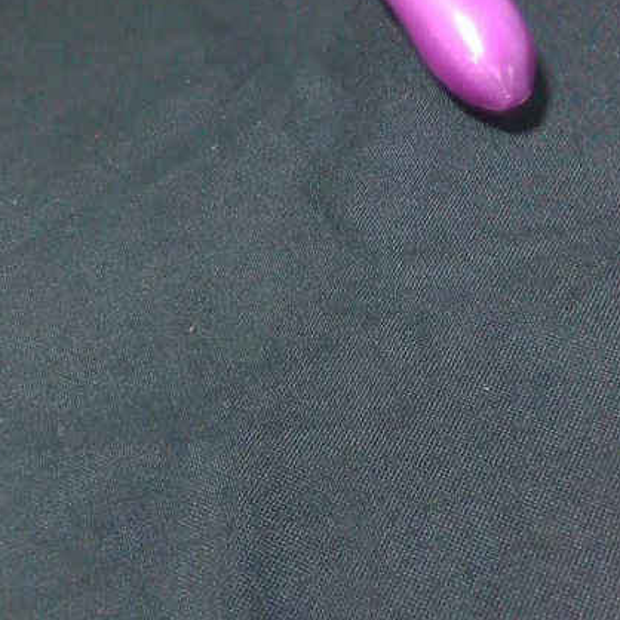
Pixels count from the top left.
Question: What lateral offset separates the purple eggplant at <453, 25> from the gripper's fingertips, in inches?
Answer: Right: 3.9 in.

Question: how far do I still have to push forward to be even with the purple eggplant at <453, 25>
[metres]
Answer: 0.356 m.

